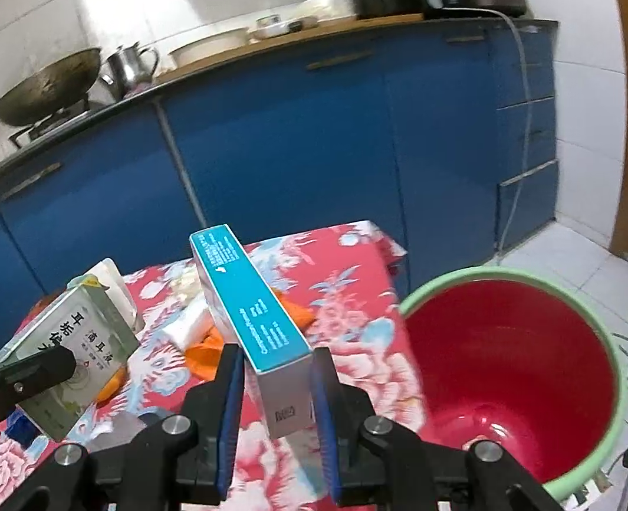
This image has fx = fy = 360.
Input: The surface at <405, 280> — depth? Measure in centimetres. Leave out the unit.
Output: 101.6
Input: How far back from the lens is the surface at <392, 174>? Measure in centimetres. Leave out the unit.
Output: 84.2
Input: How much extra distance from the camera does the surface at <510, 221> have compared with the surface at <20, 272>? Measure in centimetres. Leave out the unit.
Output: 53.7
Input: Kindly provide the distance between the surface at <510, 221> and the surface at <448, 149>. Measure in centimetres. Leave out the unit.
Output: 42.3
Input: Check if the surface at <249, 165> is closer to camera than the surface at <508, 228>. Write 1 for yes and 0 for no.
Output: 1
Input: From the camera, how far is the surface at <448, 149>? Measure in centimetres. Leave out the unit.
Output: 88.0
Input: The surface at <508, 228> from the surface at <20, 272>, distance? Measure in centimetres. Leave out the unit.
Output: 139.2
